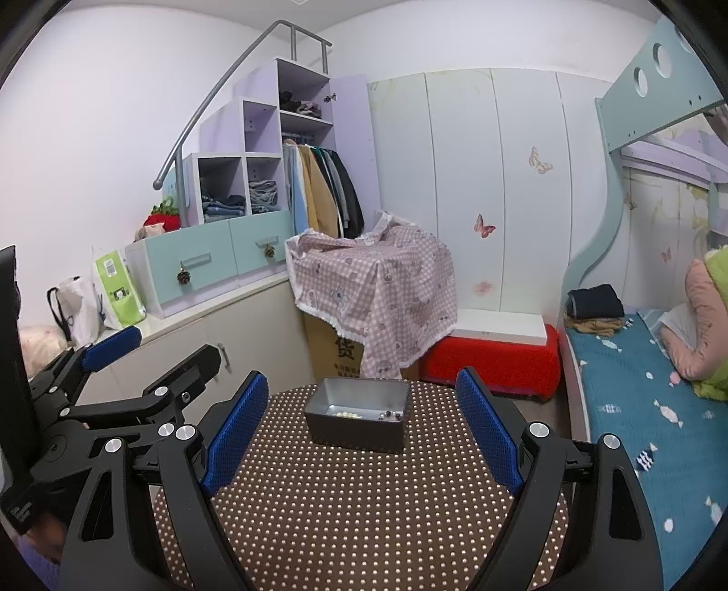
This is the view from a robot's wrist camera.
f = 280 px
* **the surface at column 364, row 89-the surface at column 400, row 276 closer to camera:** the surface at column 400, row 276
* **3D dist the surface at column 328, row 247 to the surface at column 275, row 276:** 1 ft
* **farther from lens, the surface at column 354, row 211 or the surface at column 165, row 326:** the surface at column 354, row 211
* **the surface at column 275, row 276 camera range:** 4 ft
* **the surface at column 131, row 275 depth estimate:** 3 ft
* **true distance the surface at column 165, row 326 to the surface at column 364, row 89:** 6 ft
* **the surface at column 328, row 247 camera distance:** 4 ft
* **Euclidean distance the surface at column 354, row 211 to the surface at column 131, row 275:** 4 ft
